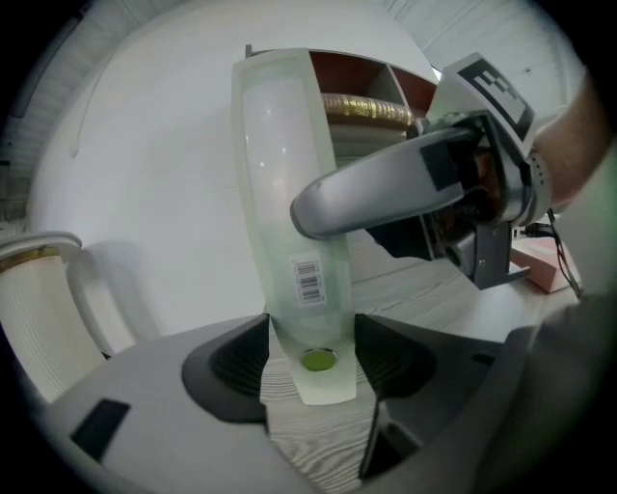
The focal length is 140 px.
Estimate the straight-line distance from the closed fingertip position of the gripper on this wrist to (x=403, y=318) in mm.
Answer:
206

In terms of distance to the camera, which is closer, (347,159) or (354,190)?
(354,190)

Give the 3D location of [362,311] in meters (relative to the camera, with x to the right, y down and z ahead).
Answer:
(0.103, 0.129, 0.263)

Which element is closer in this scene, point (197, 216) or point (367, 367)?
point (367, 367)

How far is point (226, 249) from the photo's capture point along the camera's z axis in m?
0.335

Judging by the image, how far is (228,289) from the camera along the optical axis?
355mm

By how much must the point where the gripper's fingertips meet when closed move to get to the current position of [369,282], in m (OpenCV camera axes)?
(0.152, 0.045, 0.261)

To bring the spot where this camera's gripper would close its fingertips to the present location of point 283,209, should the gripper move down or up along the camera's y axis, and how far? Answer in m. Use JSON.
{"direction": "up", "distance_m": 0.073}

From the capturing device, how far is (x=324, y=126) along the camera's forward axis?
0.215 ft

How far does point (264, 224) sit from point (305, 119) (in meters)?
0.062

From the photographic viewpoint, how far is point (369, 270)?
1.291 ft

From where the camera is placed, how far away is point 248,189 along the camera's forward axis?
76 millimetres

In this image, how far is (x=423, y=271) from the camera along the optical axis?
13.92 inches

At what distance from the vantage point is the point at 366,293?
1.058ft

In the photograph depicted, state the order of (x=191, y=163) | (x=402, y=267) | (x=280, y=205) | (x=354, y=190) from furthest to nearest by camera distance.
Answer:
1. (x=402, y=267)
2. (x=191, y=163)
3. (x=280, y=205)
4. (x=354, y=190)

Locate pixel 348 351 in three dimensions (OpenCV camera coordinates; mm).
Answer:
(27, 75, 88)

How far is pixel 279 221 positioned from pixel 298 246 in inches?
0.69

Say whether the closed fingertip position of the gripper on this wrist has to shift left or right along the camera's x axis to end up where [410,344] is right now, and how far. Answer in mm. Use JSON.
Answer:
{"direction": "right", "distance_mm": 31}

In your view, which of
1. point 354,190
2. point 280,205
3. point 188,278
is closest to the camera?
point 354,190

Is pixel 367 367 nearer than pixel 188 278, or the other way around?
pixel 367 367

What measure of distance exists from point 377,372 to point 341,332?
0.032 m

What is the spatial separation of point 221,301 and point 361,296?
37.1cm

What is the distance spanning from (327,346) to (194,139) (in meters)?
0.502

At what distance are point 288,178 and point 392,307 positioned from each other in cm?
29.8

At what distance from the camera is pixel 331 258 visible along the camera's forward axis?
8.1 centimetres

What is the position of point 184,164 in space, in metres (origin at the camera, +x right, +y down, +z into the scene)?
(-0.325, -0.210, 0.277)

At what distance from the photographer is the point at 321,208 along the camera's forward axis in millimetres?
56
